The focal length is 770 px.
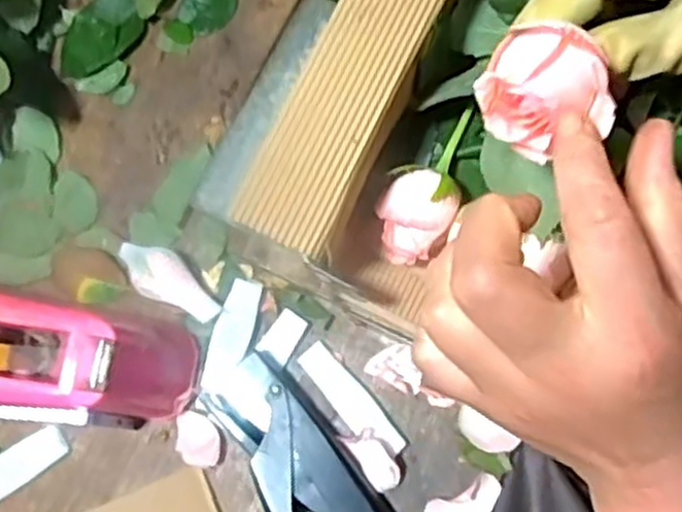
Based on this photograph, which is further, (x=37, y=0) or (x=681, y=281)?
(x=37, y=0)

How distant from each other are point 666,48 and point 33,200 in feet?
1.44

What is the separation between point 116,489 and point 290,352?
0.14 metres

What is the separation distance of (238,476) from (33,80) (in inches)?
12.26

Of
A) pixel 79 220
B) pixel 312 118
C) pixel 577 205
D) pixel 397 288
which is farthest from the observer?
pixel 79 220

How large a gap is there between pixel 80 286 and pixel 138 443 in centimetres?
11.3

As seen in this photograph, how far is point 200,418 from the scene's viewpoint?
51.8 centimetres

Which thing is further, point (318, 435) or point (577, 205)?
point (318, 435)

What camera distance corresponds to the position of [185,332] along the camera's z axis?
20.81 inches

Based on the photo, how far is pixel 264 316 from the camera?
0.53 metres

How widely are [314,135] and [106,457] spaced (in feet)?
0.95

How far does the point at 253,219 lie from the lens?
1.130 feet

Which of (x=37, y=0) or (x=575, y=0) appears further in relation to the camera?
(x=37, y=0)

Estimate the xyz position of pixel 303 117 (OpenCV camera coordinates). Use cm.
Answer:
(-1.6, -6.3, 35.5)

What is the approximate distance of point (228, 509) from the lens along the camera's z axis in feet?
1.67

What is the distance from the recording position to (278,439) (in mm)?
490

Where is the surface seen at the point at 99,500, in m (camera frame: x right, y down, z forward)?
(-0.155, 0.158, 0.520)

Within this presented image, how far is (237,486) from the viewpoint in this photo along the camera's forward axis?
20.21 inches

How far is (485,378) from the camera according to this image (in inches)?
9.90

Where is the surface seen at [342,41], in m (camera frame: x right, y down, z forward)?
(0.001, -0.100, 0.360)

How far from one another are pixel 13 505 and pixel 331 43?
1.204ft

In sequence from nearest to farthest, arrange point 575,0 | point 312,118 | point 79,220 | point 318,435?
point 575,0 < point 312,118 < point 318,435 < point 79,220

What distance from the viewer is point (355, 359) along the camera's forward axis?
51.9 centimetres
